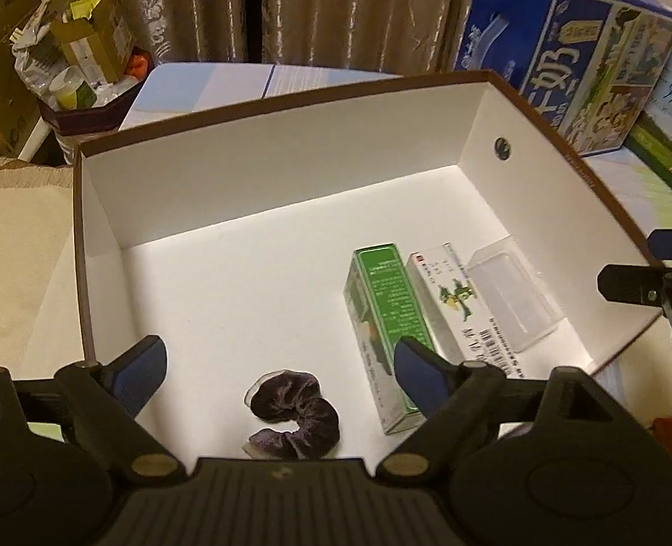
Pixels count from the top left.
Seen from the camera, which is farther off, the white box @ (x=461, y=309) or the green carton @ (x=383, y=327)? the white box
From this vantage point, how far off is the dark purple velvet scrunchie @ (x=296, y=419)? approx. 10 inches
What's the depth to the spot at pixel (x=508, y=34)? approx. 12 inches
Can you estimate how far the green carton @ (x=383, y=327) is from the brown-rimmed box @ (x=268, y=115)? approx. 6 inches
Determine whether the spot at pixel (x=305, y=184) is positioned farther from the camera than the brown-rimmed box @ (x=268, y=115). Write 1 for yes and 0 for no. 1
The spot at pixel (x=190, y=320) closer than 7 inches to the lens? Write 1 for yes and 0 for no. 0
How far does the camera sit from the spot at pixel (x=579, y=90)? approx. 14 inches
